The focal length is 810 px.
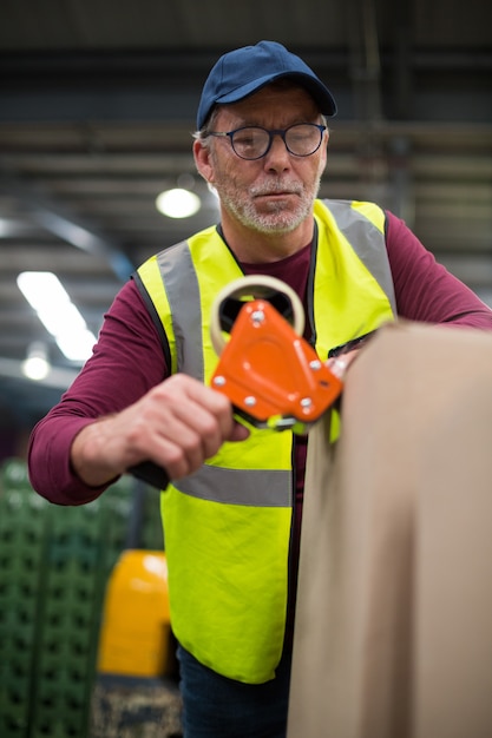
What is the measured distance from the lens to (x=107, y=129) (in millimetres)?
4918

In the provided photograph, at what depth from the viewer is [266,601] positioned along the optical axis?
1.43 m

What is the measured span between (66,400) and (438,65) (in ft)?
13.0

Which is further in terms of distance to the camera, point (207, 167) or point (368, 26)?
point (368, 26)

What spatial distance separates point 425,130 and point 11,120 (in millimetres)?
2506

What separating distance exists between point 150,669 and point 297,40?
3306 mm

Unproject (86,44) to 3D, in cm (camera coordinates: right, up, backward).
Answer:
(-89, 182, -456)

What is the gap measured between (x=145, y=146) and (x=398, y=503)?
4.89 meters

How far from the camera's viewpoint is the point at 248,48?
157 centimetres

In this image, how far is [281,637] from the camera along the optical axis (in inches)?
56.4

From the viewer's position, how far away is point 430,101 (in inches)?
191

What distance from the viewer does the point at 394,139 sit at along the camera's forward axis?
5078mm

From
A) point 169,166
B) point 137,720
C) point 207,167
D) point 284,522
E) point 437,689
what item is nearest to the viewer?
point 437,689

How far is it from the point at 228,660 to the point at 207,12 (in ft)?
12.1

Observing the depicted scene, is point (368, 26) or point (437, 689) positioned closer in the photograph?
point (437, 689)

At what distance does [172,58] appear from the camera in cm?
455

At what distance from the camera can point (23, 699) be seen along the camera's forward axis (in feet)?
16.0

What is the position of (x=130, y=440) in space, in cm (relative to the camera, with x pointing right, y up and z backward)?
(-14, -9, -98)

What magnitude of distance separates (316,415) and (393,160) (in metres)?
4.70

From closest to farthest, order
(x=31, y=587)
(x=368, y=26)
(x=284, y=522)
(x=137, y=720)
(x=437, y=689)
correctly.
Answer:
(x=437, y=689), (x=284, y=522), (x=137, y=720), (x=368, y=26), (x=31, y=587)

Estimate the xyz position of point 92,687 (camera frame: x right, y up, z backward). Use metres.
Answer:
(-0.90, -1.87, -4.77)

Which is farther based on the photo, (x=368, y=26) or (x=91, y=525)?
(x=91, y=525)

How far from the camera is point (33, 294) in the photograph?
9.29 m
